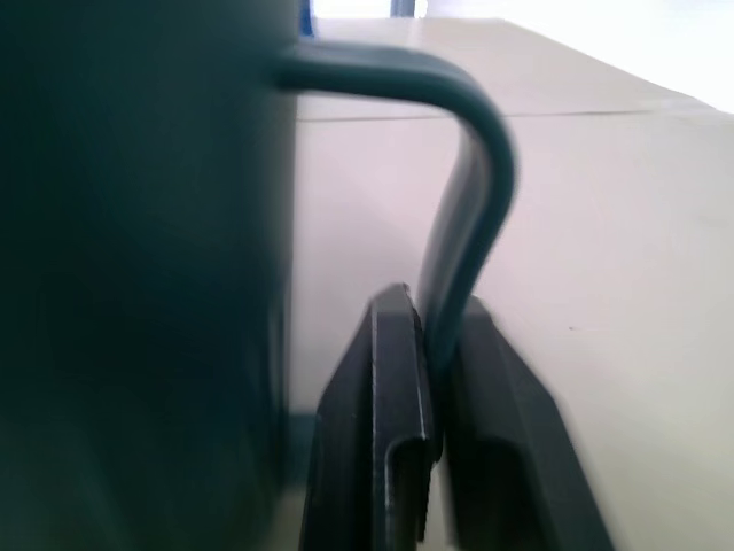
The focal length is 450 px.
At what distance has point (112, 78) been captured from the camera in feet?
0.16

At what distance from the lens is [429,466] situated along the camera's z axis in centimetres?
6.0

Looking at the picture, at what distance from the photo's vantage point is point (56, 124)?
0.151ft

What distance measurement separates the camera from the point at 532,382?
0.06m

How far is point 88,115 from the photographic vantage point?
0.05 metres

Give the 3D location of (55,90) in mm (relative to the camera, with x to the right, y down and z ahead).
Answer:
(-31, -19, 45)

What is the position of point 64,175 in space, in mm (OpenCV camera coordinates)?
(-32, -11, 48)

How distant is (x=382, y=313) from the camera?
0.07 metres

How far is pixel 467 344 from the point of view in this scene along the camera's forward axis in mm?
66

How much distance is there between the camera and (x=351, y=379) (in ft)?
0.21

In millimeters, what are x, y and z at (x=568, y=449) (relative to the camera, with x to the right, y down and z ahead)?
(27, 23, 59)

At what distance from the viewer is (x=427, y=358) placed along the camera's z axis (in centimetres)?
6.8
